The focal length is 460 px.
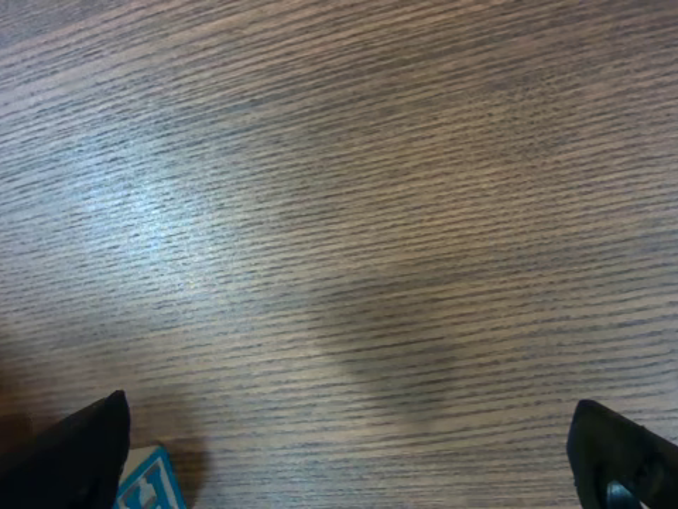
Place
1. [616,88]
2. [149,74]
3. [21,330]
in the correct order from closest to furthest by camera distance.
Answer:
[616,88] < [149,74] < [21,330]

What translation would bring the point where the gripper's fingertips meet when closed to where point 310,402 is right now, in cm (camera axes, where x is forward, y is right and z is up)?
(5.1, -1.1, -1.2)

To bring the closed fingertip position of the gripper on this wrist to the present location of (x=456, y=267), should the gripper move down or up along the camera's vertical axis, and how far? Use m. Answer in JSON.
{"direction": "up", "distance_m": 0.031}

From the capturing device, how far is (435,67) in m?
0.123

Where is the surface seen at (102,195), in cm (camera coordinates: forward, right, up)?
(15.0, -7.7, 1.9)

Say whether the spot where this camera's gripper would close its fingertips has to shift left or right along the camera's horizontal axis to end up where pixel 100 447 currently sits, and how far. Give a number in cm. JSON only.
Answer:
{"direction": "left", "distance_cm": 4.6}

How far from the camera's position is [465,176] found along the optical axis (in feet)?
0.412

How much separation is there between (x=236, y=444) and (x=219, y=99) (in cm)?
11.1

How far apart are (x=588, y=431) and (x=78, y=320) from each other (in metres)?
0.156

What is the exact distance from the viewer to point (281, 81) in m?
0.132

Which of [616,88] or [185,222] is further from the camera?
[185,222]

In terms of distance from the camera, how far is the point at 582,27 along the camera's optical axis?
0.114 m

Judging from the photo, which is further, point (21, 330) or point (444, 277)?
point (21, 330)

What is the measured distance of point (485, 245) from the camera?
127 mm

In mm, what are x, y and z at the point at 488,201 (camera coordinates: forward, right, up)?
(126, 41, 15)

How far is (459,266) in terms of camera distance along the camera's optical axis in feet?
0.426

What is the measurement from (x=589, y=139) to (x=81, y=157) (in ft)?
0.502

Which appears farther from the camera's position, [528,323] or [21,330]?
[21,330]

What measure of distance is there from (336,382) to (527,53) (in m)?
0.108

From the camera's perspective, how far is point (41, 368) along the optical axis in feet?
0.544

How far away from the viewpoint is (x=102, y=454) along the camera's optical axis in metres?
0.087

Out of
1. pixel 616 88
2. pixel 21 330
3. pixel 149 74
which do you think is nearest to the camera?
pixel 616 88

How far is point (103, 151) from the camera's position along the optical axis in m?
0.148

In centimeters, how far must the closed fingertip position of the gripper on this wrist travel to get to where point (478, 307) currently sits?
5.6

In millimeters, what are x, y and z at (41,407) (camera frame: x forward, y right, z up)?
(169, -109, -56)

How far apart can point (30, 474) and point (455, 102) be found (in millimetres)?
120

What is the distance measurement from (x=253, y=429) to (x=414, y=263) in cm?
7.7
